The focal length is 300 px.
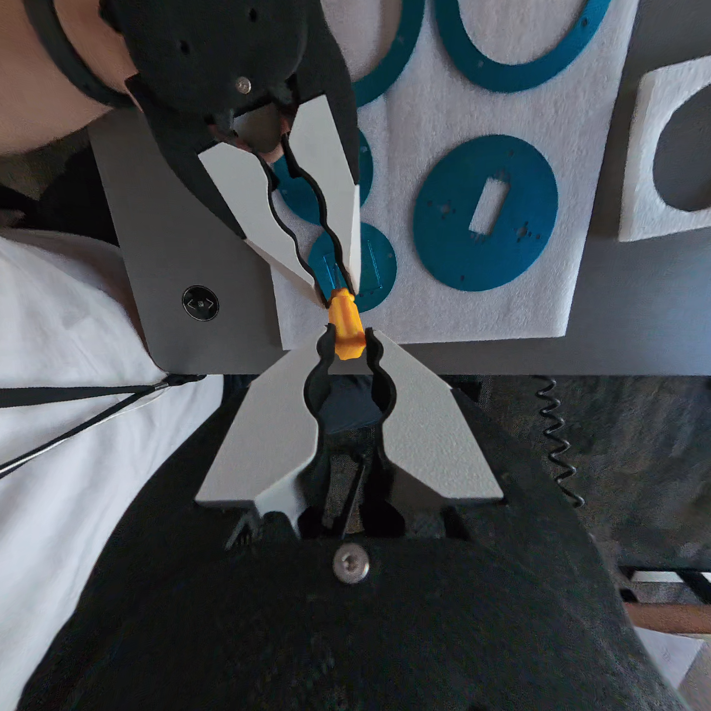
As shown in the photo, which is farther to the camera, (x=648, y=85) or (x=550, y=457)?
(x=550, y=457)

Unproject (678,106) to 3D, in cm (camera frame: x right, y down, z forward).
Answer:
(23.7, -18.3, 21.8)

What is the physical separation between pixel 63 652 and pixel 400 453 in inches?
2.56

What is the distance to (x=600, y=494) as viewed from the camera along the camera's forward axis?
1.278 m

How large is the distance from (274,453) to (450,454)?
4.4cm

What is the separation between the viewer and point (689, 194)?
0.250 meters

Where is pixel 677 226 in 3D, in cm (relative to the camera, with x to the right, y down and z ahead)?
(26.6, -10.7, 24.7)

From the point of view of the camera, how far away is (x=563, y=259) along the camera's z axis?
0.267 m

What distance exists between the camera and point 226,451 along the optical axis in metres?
0.075

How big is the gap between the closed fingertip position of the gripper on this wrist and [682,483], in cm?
182.9

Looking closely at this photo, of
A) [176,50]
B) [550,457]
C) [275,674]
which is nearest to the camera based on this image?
[275,674]

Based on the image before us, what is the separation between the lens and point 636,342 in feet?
0.979

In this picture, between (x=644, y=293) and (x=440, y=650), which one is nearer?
(x=440, y=650)

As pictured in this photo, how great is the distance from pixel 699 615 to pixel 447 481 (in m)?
0.596

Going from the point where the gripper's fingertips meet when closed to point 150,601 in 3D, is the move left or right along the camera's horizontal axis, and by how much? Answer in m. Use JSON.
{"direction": "left", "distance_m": 0.030}

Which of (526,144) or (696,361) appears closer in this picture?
(526,144)

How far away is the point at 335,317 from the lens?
16.2 cm

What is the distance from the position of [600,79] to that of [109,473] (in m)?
0.492

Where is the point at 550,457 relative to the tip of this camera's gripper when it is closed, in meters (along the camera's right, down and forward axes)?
(0.789, 0.424, 1.049)

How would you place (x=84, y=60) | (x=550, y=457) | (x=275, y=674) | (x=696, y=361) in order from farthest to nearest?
(x=550, y=457) > (x=696, y=361) > (x=84, y=60) > (x=275, y=674)

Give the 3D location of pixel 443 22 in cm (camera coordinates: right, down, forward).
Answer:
(6.1, -23.2, 20.7)

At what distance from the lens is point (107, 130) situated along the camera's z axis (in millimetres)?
237

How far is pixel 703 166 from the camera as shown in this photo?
0.795ft

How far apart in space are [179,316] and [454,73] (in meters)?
0.308

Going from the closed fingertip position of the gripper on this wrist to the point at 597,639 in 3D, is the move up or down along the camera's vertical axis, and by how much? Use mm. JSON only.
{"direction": "down", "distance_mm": 54}

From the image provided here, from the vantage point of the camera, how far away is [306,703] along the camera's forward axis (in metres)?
0.037

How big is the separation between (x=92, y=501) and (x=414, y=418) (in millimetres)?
289
